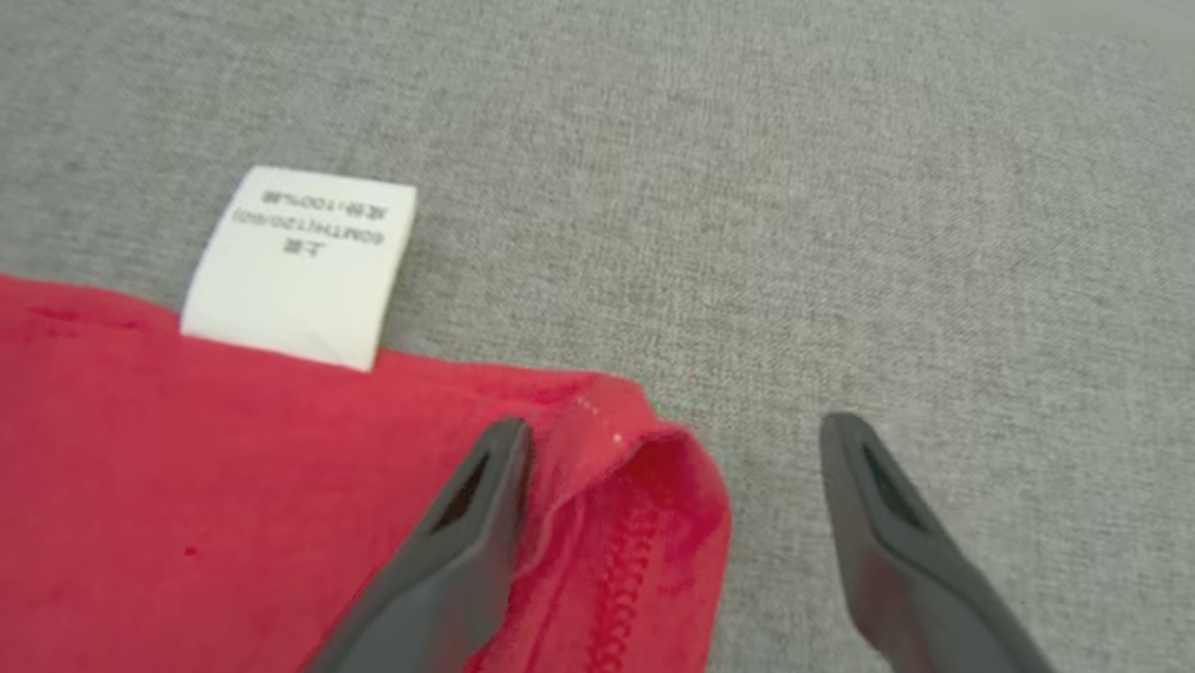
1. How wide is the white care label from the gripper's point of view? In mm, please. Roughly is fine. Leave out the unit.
28
